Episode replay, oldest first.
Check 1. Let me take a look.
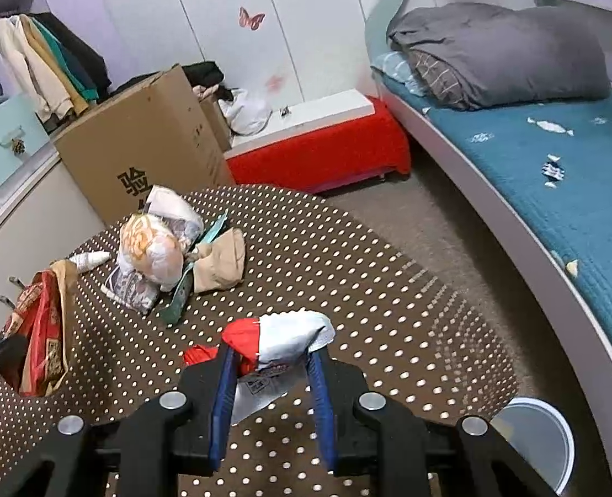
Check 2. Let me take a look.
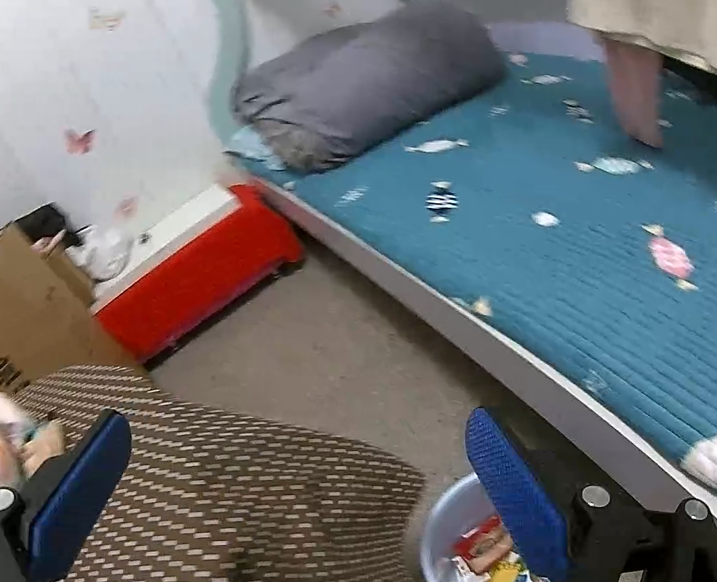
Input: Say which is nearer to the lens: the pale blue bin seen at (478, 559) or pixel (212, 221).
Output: The pale blue bin seen at (478, 559)
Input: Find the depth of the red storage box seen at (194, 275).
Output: 143 centimetres
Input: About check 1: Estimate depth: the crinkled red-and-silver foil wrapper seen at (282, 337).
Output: 11 centimetres
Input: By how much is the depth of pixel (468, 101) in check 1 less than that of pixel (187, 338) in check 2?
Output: 61 centimetres
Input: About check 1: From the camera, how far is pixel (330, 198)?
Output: 160 centimetres
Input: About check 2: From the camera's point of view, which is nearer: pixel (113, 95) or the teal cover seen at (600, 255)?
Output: The teal cover seen at (600, 255)
